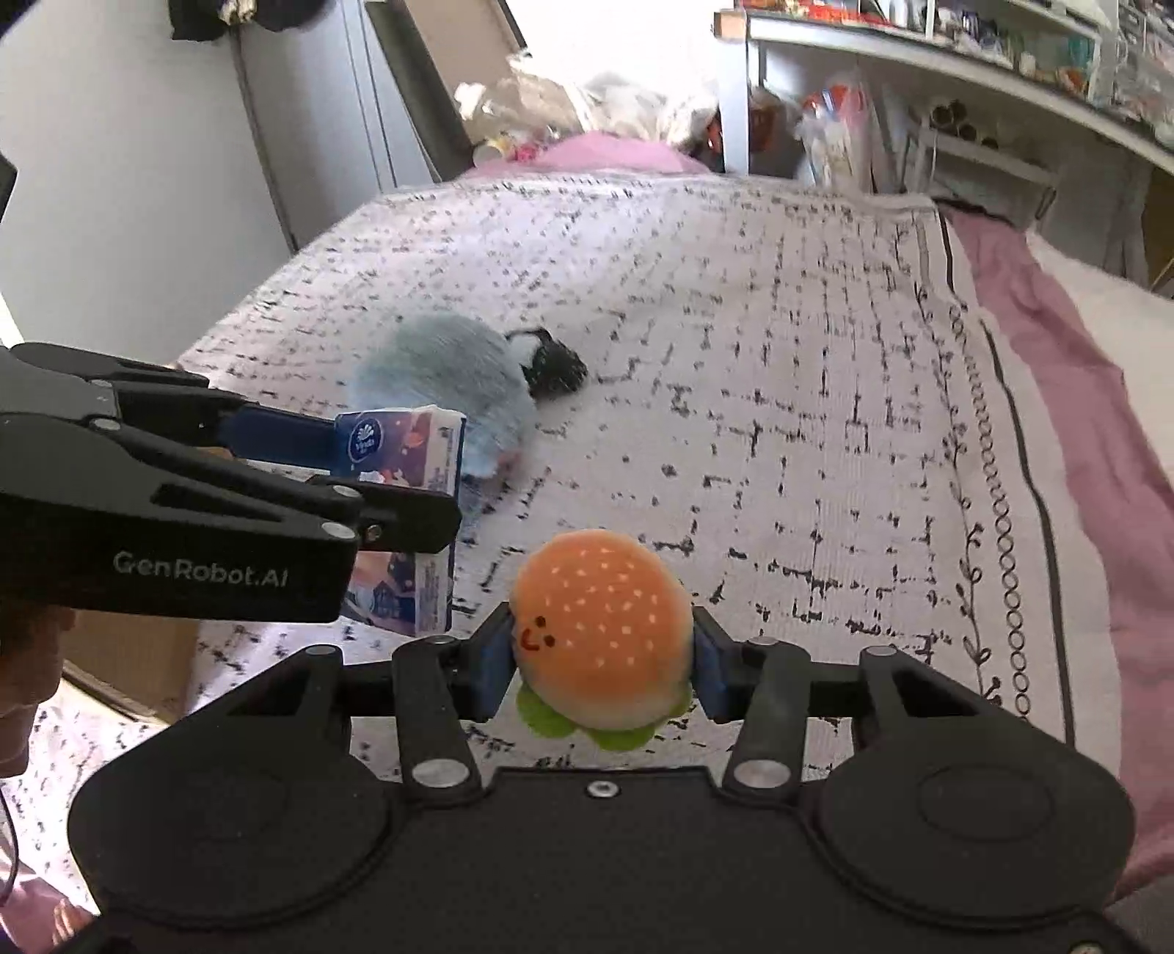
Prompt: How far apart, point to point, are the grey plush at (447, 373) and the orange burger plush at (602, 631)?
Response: Approximately 17 centimetres.

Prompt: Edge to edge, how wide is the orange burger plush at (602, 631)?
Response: Approximately 4 centimetres.

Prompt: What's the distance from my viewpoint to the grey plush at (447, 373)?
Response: Approximately 25 centimetres.

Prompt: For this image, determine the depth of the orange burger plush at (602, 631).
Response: Approximately 12 centimetres.

